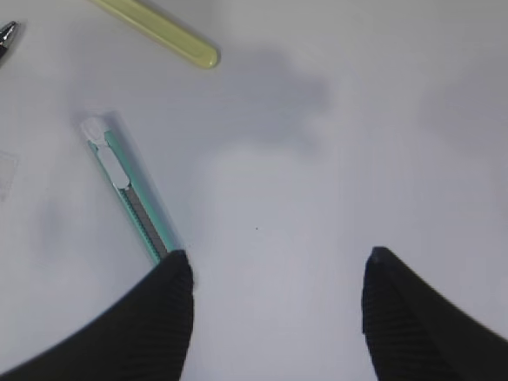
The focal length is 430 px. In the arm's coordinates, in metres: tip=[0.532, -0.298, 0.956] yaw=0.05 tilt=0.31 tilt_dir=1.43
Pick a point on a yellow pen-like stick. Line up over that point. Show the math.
Yellow pen-like stick: at (143, 23)
Where the gripper would land: (256, 178)
Gap right in the picture: about -0.070 m
Gap up in the picture: about 0.100 m
Picture right, in the arm's axes = (cos(yaw), sin(yaw)) = (cos(0.05), sin(0.05)) = (0.999, 0.050)
Picture up, in the arm's axes = (-sin(yaw), cos(yaw)) = (-0.050, 0.999)
Move = gap right * picture right + gap up * picture up = -0.070 * (0.999, 0.050) + 0.100 * (-0.050, 0.999) = (-0.075, 0.096) m
Target = tip + move = (0.532, -0.298) + (-0.075, 0.096) = (0.457, -0.202) m
Length of the move = sqrt((-0.075)^2 + 0.096^2) = 0.122 m
Lined up before the move (within 0.02 m)? 0.122 >= 0.02, so no
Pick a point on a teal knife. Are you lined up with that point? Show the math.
Teal knife: at (131, 189)
Where the gripper would land: (256, 178)
Gap right in the picture: about -0.079 m
Gap up in the picture: about -0.004 m
Picture right, in the arm's axes = (cos(yaw), sin(yaw)) = (cos(0.05), sin(0.05)) = (0.999, 0.050)
Picture up, in the arm's axes = (-sin(yaw), cos(yaw)) = (-0.050, 0.999)
Move = gap right * picture right + gap up * picture up = -0.079 * (0.999, 0.050) + (-0.004) * (-0.050, 0.999) = (-0.079, -0.008) m
Target = tip + move = (0.532, -0.298) + (-0.079, -0.008) = (0.453, -0.306) m
Length of the move = sqrt((-0.079)^2 + (-0.008)^2) = 0.079 m
Lined up (within 0.02 m)? 0.079 >= 0.02, so no
